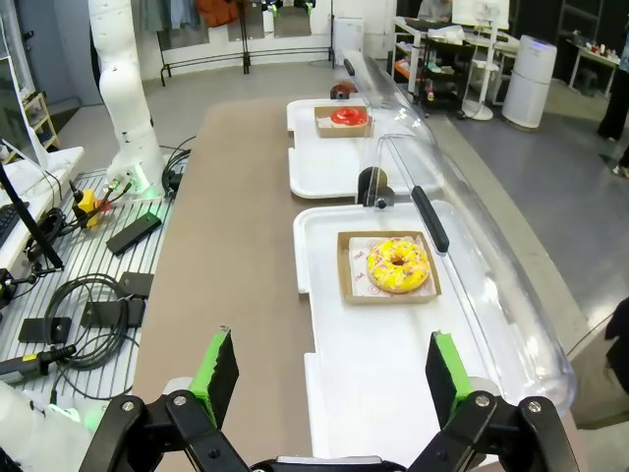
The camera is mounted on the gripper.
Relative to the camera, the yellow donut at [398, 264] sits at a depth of 54.5 cm.
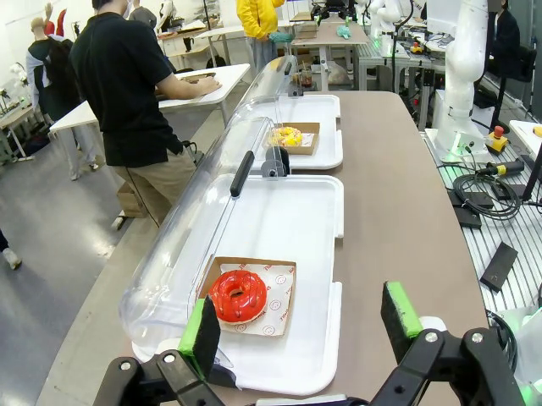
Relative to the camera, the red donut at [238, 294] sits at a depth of 46.0 cm.
